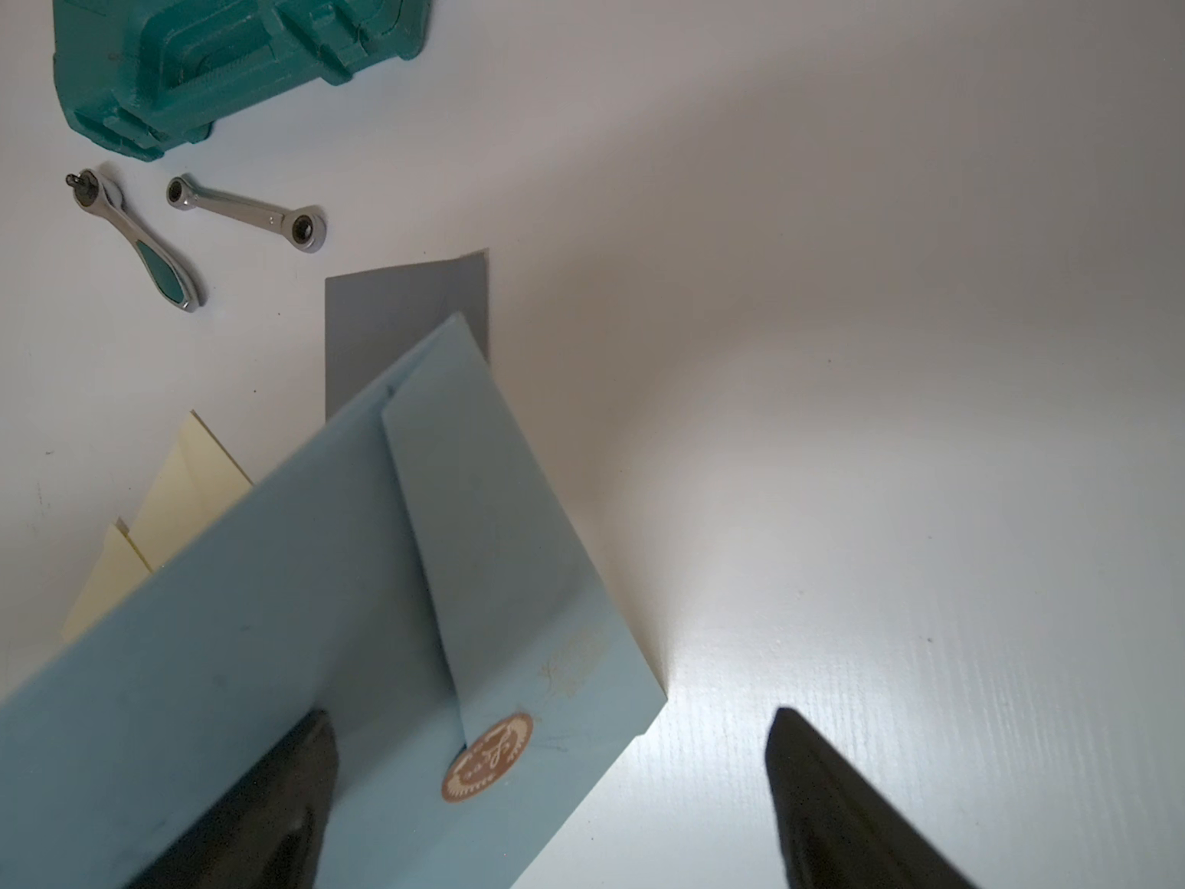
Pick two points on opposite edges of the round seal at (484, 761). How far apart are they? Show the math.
True span ≈ 3.3 cm
Edge pixels: (443, 796), (532, 722)
Apparent span = √((532 - 443)² + (796 - 722)²) = 116 px
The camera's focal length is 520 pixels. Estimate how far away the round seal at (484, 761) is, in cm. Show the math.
Distance = focal length × true span / apparent span = 520 × 3.3 / 116 = 14.8 cm
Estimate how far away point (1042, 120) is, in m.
0.197
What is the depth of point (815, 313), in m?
0.222
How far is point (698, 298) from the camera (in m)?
0.238
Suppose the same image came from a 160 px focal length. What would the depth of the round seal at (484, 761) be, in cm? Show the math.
Distance = focal length × true span / apparent span = 160 × 3.3 / 116 = 4.6 cm
